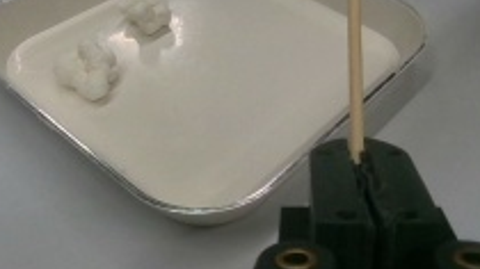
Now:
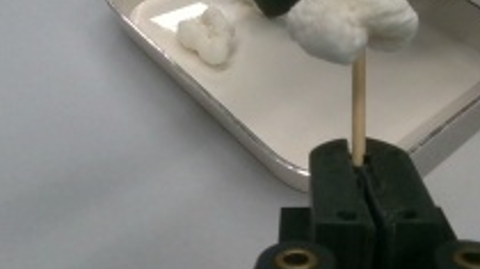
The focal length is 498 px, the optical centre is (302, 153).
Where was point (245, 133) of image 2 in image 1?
[113, 176]
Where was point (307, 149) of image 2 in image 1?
[195, 177]
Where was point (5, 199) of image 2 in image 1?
out of view
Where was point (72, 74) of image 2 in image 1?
out of view
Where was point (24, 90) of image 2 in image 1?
out of view
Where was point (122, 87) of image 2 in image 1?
out of view
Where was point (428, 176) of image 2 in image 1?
hidden
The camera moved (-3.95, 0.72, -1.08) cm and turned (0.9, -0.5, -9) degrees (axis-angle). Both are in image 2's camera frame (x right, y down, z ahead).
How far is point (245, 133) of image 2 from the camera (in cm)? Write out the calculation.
Match in image 1: (113, 176)
Lens distortion: small
Without the rotation = (113, 176) rotated by (-0.9, 0.5, 9) degrees = (116, 154)
Parallax in x = 116 - 245 = -129 px
Pixels from centre = 116 - 302 = -186 px
Depth = (focal length * move right - pixels from centre * move ahead) / parallax = (498 * (-3.95) - (-186) * (-1.08)) / (-129) = (-1967.1 - 200.88) / (-129) = -2167.98 / (-129) = 16.8 cm
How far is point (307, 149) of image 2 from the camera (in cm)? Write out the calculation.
Match in image 1: (195, 177)
Lens distortion: small
Without the rotation = (195, 177) rotated by (-0.9, 0.5, 9) degrees = (196, 168)
Parallax in x = 196 - 307 = -111 px
Pixels from centre = 196 - 302 = -106 px
Depth = (focal length * move right - pixels from centre * move ahead) / parallax = (498 * (-3.95) - (-106) * (-1.08)) / (-111) = (-1967.1 - 114.48) / (-111) = -2081.58 / (-111) = 18.8 cm
